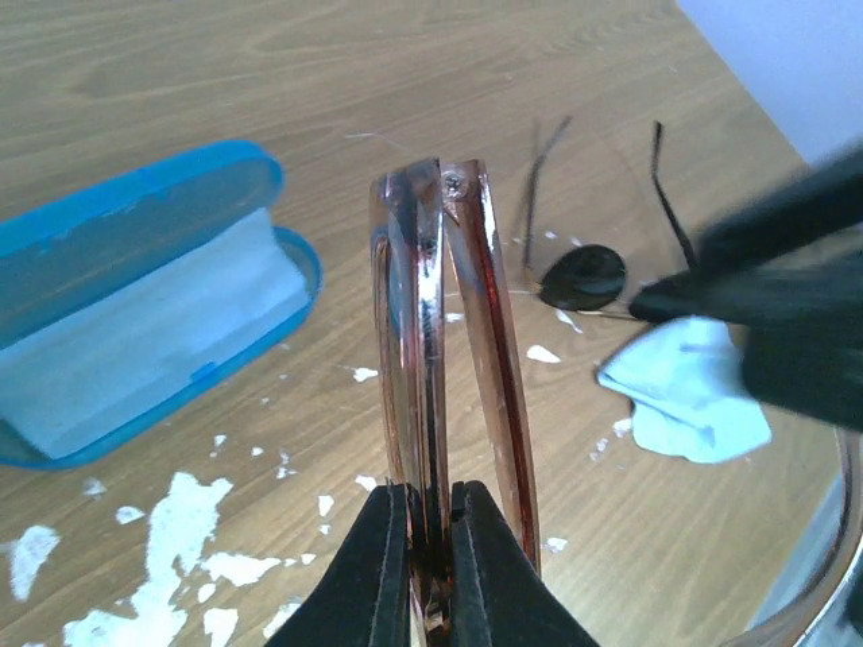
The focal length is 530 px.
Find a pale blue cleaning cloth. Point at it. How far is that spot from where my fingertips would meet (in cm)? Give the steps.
Where the fingertips would meet: at (433, 518), depth ≈ 9.5 cm
Pale blue cleaning cloth: at (693, 414), depth ≈ 35.6 cm
Forward = object depth - fingertip depth = 35.6 - 9.5 = 26.1 cm
Right of the fingertips ≈ 17.8 cm
Down from the fingertips ≈ 2.4 cm
Distance = √(forward² + right² + down²) = √(26.1² + 17.8² + 2.4²) = 31.7 cm
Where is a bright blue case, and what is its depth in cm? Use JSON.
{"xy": [78, 248], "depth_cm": 19.8}
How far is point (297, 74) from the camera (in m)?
0.341
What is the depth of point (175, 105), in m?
0.303
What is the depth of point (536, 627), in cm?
5.2
